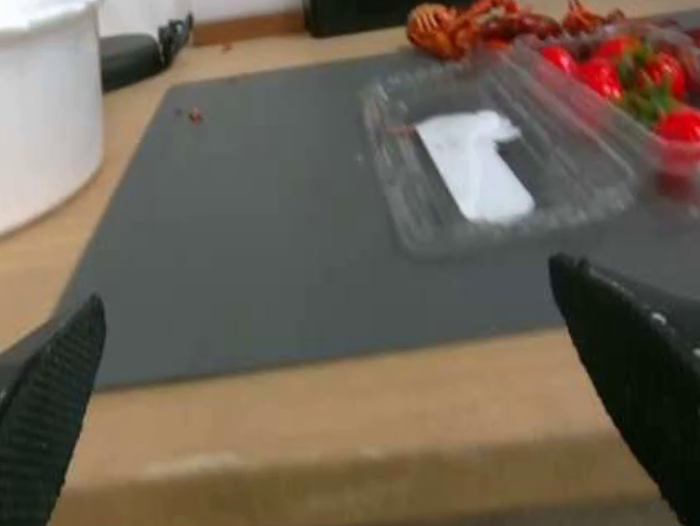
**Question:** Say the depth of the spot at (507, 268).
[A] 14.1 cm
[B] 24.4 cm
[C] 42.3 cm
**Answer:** B

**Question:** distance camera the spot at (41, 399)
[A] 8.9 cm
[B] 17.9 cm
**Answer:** A

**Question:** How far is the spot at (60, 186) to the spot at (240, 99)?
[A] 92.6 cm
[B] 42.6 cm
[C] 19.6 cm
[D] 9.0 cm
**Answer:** C

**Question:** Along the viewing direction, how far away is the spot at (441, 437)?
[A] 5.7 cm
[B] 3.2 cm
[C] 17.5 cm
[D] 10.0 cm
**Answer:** C

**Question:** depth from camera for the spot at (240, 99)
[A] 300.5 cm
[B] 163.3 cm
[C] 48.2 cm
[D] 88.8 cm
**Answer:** C

